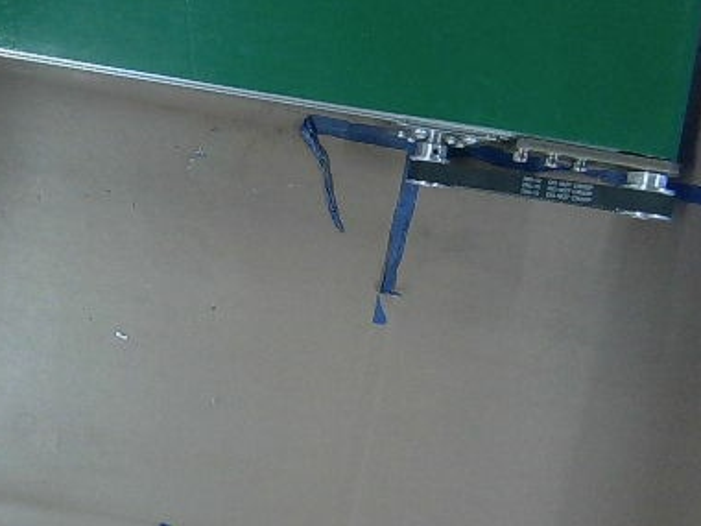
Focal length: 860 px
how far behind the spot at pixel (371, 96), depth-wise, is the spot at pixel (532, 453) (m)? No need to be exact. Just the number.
0.09
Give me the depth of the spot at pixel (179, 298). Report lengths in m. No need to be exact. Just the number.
0.47
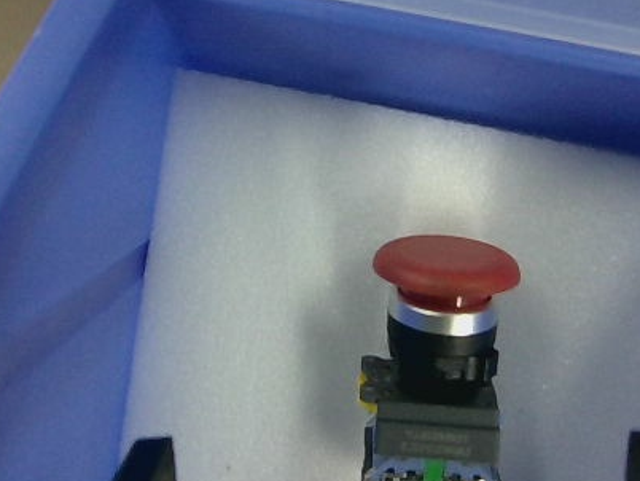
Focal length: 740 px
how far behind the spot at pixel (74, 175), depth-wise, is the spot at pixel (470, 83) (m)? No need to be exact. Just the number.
0.03
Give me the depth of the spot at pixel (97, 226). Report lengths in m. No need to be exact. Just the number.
0.18
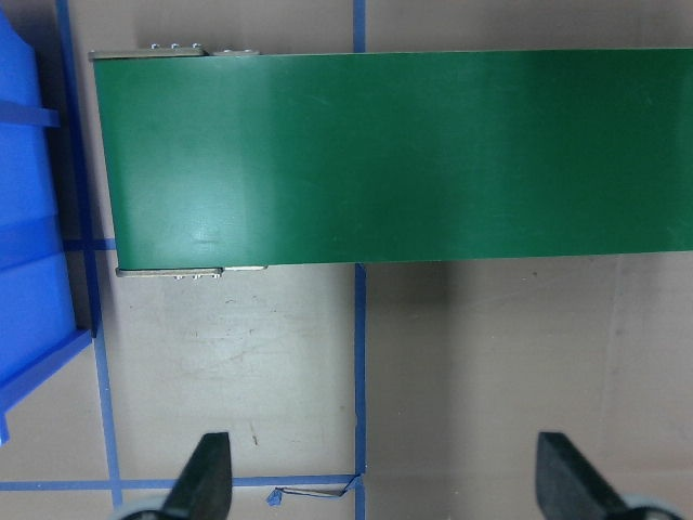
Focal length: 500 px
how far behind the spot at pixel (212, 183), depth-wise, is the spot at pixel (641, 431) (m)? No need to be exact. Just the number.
0.13
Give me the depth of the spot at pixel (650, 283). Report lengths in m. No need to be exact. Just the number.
0.47
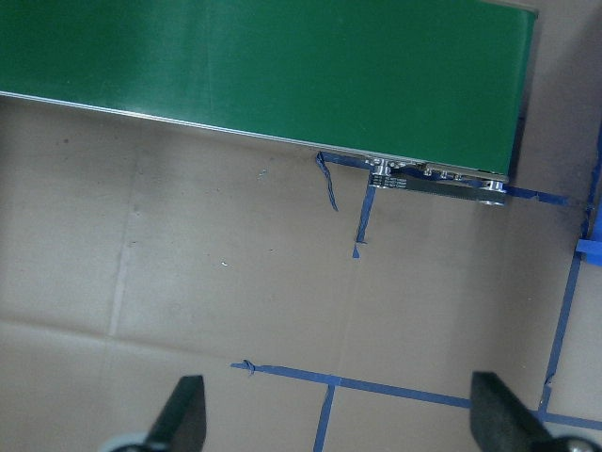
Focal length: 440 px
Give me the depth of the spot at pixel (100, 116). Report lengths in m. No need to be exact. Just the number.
0.47
